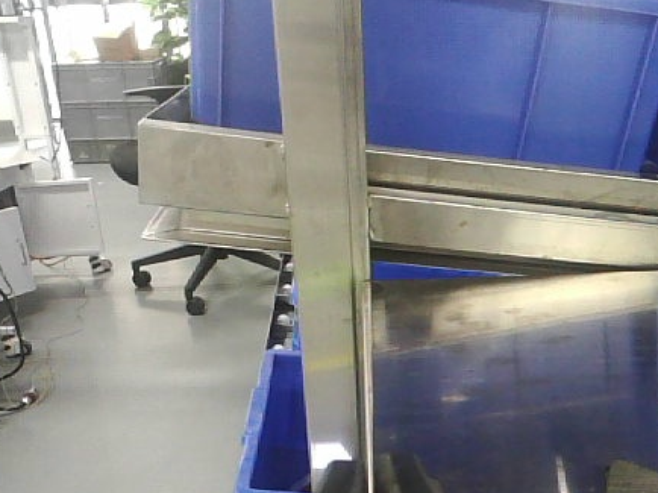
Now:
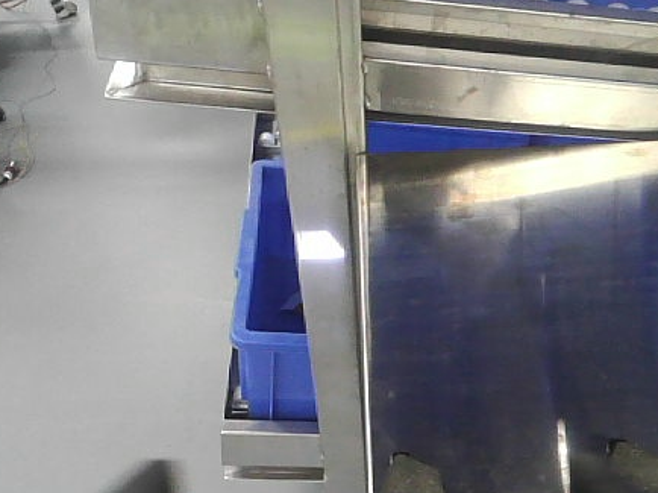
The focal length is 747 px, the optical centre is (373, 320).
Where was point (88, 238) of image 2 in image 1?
[96, 456]
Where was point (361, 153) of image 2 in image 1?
[366, 280]
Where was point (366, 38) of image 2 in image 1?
[371, 183]
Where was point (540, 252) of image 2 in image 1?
[531, 341]
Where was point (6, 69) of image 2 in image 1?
[40, 312]
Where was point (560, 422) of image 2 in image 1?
[558, 456]
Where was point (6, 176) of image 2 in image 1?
[24, 402]
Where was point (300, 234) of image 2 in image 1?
[308, 359]
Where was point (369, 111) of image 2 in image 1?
[373, 242]
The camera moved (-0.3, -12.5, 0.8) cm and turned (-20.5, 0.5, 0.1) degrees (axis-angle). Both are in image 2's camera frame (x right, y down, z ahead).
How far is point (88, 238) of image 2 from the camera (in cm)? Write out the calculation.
Match in image 1: (96, 456)
Lens distortion: small
Without the rotation = (96, 456) rotated by (20.5, -0.5, -0.1) degrees = (89, 186)
Parallax in y = 186 − 238 = -52 px
Pixels from centre = 186 − 320 = -134 px
Depth = (focal length × move down − pixels from centre × move ahead) / parallax = (747 × (-12.5) − (-134) × 0.8) / (-52) = (-9337.5 − (-107.2)) / (-52) = -9230.3 / (-52) = 177.5 cm
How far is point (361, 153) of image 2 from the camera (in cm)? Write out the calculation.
Match in image 1: (366, 280)
Lens distortion: small
Without the rotation = (366, 280) rotated by (20.5, -0.5, -0.1) degrees = (358, -6)
Parallax in y = -6 − 153 = -159 px
Pixels from centre = -6 − 320 = -326 px
Depth = (focal length × move down − pixels from centre × move ahead) / parallax = (747 × (-12.5) − (-326) × 0.8) / (-159) = (-9337.5 − (-260.8)) / (-159) = -9076.7 / (-159) = 57.1 cm
